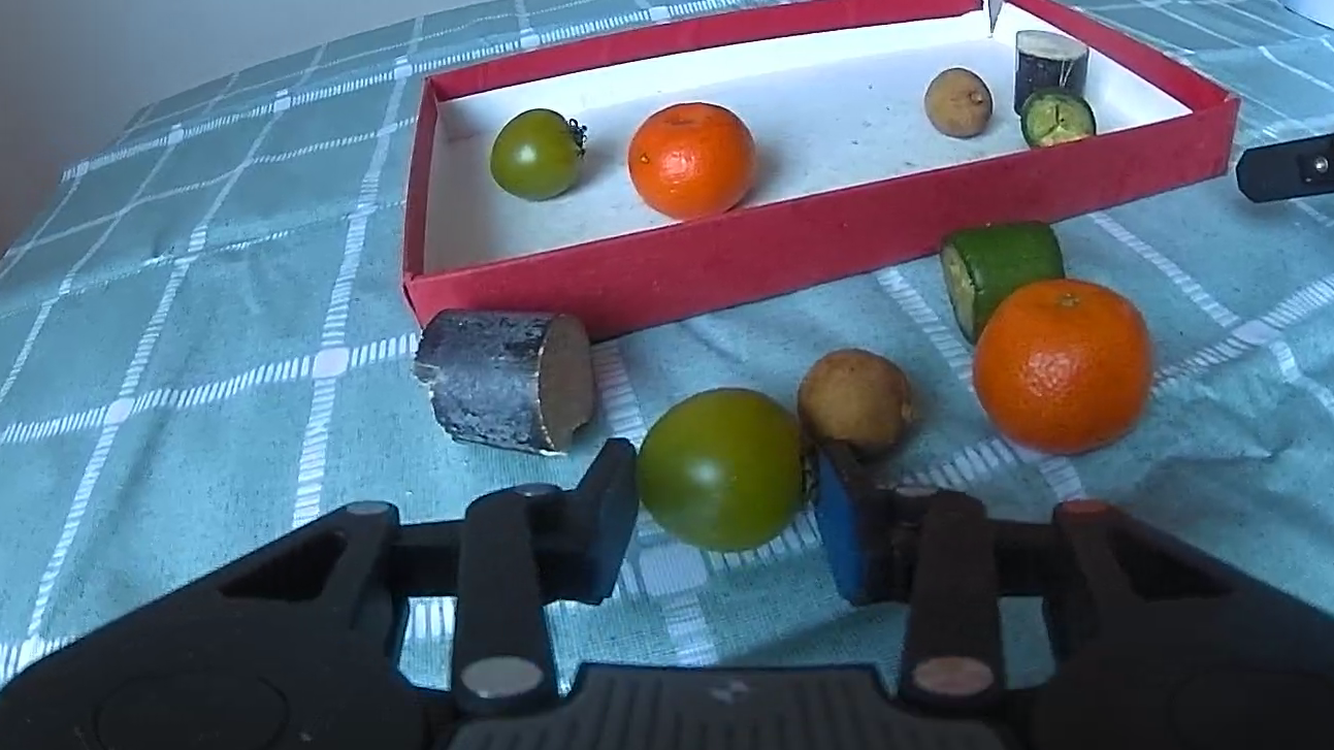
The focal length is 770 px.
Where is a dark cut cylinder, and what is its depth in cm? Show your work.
Location: (505, 381)
Endpoints: (501, 449), (506, 311)
Size in pixels = √((506 - 501)² + (449 - 311)²) = 138 px
Actual size ≈ 3.3 cm
Distance from the camera = focal length × actual size / size in pixels = 770 × 3.3 / 138 = 18.4 cm
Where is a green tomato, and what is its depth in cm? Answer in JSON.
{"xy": [721, 468], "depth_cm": 13.5}
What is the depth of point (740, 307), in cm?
23.0
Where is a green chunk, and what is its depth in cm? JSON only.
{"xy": [1000, 272], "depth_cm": 19.1}
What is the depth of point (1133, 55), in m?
0.320
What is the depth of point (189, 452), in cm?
18.9
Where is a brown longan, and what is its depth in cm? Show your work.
Location: (855, 401)
Endpoints: (799, 383), (914, 418)
Size in pixels = √((914 - 799)² + (418 - 383)²) = 120 px
Actual size ≈ 2.7 cm
Distance from the camera = focal length × actual size / size in pixels = 770 × 2.7 / 120 = 17.3 cm
